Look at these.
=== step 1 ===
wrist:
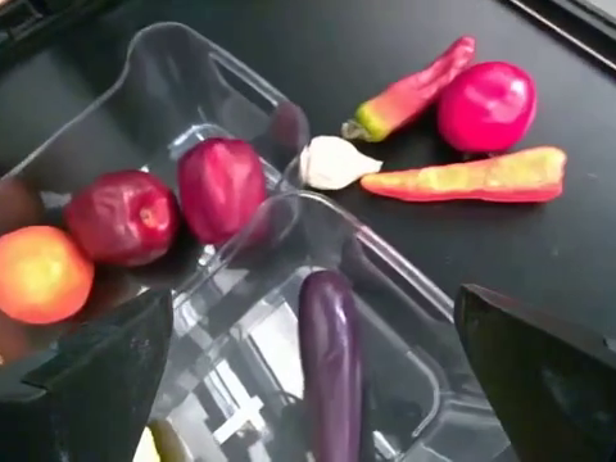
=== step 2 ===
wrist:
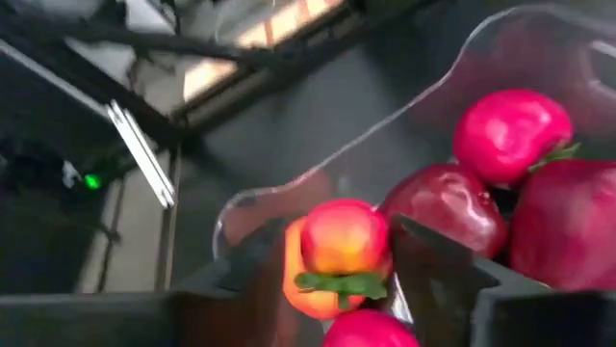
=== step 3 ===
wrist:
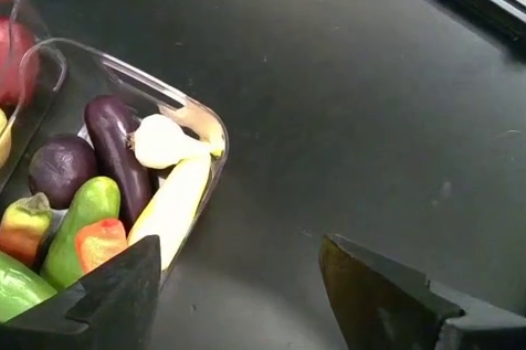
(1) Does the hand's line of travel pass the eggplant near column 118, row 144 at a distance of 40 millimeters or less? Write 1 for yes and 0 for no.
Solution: 0
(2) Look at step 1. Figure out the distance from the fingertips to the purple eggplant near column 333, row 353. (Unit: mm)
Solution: 183
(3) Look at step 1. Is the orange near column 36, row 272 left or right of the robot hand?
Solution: left
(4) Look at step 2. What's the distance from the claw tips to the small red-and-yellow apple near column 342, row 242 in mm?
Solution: 14
